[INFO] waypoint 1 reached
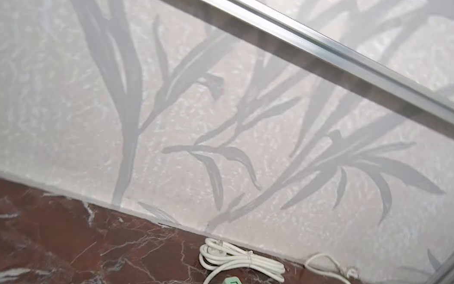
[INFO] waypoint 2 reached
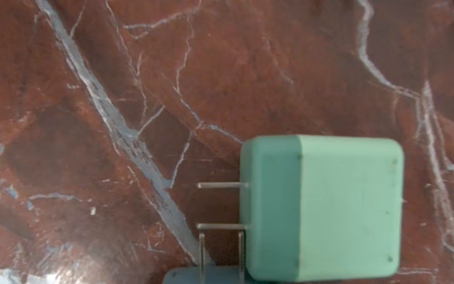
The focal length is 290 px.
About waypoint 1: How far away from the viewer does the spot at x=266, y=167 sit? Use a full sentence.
Looking through the camera, the spot at x=266, y=167 is about 59.2 centimeters away.
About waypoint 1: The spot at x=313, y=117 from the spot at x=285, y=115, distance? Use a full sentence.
As the crow flies, the spot at x=313, y=117 to the spot at x=285, y=115 is 5.5 centimeters.
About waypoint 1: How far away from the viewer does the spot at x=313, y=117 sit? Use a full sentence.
The camera sees the spot at x=313, y=117 at a depth of 56.5 centimeters.
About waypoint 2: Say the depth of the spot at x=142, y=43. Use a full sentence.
The z-distance from the camera to the spot at x=142, y=43 is 10.9 centimeters.
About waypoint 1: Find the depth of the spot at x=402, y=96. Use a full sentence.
Looking through the camera, the spot at x=402, y=96 is about 52.4 centimeters away.
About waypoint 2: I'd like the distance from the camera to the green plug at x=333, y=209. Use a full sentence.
The z-distance from the camera to the green plug at x=333, y=209 is 8.6 centimeters.
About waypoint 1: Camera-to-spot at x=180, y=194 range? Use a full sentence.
The distance between the lens and the spot at x=180, y=194 is 58.9 centimeters.
